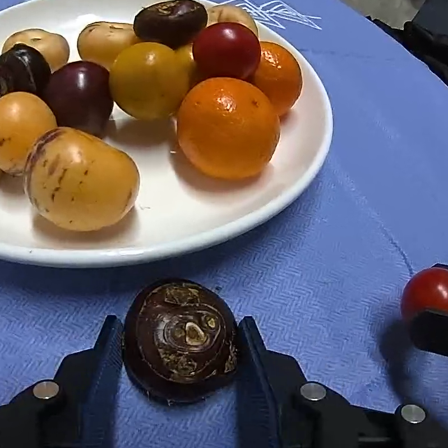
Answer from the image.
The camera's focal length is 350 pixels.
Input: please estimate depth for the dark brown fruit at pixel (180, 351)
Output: ~10.5 cm.
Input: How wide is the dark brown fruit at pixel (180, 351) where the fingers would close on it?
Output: ~3.8 cm.
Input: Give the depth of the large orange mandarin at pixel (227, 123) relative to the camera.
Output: ~13.5 cm.
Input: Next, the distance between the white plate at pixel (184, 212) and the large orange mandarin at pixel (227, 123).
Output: ~4.3 cm.
